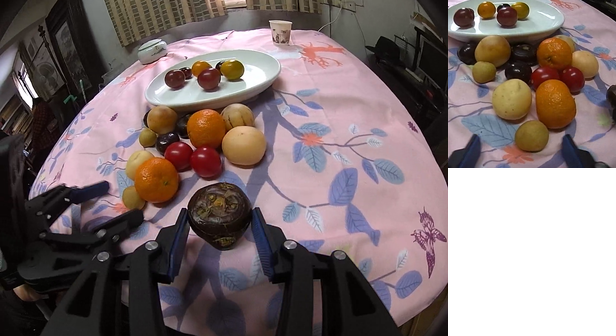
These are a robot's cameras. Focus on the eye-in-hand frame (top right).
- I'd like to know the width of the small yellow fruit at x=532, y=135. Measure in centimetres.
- 2.9 cm
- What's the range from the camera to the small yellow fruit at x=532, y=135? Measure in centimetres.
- 11.8 cm
